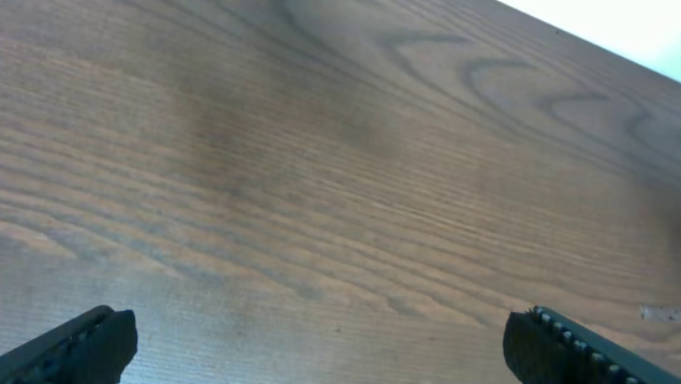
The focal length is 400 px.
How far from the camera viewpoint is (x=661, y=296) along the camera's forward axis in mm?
469

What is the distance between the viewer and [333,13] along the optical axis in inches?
14.82

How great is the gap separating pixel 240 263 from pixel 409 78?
0.236 meters

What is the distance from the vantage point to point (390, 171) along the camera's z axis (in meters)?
0.371

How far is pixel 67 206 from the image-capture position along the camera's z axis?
0.274 metres

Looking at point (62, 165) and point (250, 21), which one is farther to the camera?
point (250, 21)

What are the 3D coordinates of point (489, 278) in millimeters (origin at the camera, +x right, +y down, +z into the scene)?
(142, 82, 390)

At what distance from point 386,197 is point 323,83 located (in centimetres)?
11.7

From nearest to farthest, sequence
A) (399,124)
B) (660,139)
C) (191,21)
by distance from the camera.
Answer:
(191,21)
(399,124)
(660,139)

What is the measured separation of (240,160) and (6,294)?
18.1cm

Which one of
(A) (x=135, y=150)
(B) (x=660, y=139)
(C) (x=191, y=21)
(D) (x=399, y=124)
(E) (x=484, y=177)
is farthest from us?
(B) (x=660, y=139)

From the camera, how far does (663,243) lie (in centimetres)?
48.5

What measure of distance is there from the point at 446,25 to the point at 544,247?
251mm

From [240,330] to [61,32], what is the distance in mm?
262

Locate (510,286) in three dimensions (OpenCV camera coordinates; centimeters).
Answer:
(16.5, 9.2, 39.7)

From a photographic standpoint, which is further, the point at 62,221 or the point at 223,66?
the point at 223,66

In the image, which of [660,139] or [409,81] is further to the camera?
[660,139]

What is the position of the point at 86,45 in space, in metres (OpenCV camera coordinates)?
(-0.194, -0.112, 0.295)

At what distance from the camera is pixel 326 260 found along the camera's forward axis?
33.5 cm

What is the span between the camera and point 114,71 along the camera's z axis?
0.299 meters

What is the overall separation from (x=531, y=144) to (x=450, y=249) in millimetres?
158

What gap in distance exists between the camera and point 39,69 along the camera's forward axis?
0.921 feet

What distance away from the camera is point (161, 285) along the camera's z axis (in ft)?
0.944
